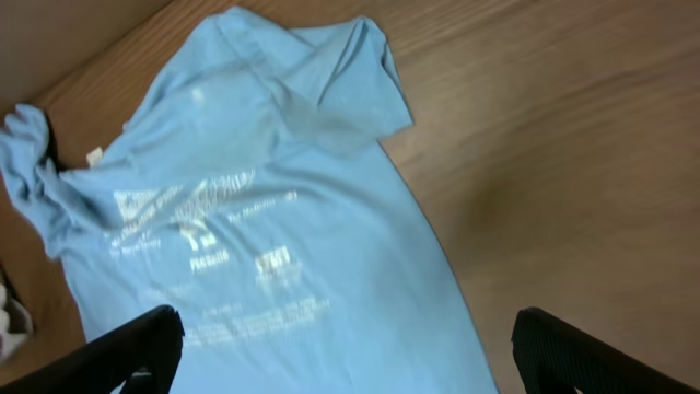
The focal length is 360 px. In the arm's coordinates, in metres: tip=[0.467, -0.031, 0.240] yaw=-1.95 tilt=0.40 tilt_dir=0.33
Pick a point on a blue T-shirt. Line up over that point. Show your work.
Blue T-shirt: at (238, 218)
Going straight down, the gripper lands at: (418, 200)
Offset right in the picture ≈ -0.194 m
Offset up in the picture ≈ -0.029 m
Picture right, in the arm's axes = (cos(yaw), sin(yaw)) = (cos(-1.95), sin(-1.95)) = (-0.370, -0.929)
Picture up, in the arm's axes = (-sin(yaw), cos(yaw)) = (0.929, -0.370)
Move = offset right * picture right + offset up * picture up = -0.194 * (-0.370, -0.929) + (-0.029) * (0.929, -0.370) = (0.045, 0.191) m
New position = tip + move = (0.467, -0.031) + (0.045, 0.191) = (0.512, 0.160) m
Distance to move = sqrt(0.045^2 + 0.191^2) = 0.196 m
Lined up before the move (within 0.02 m)? 0.196 >= 0.02, so no
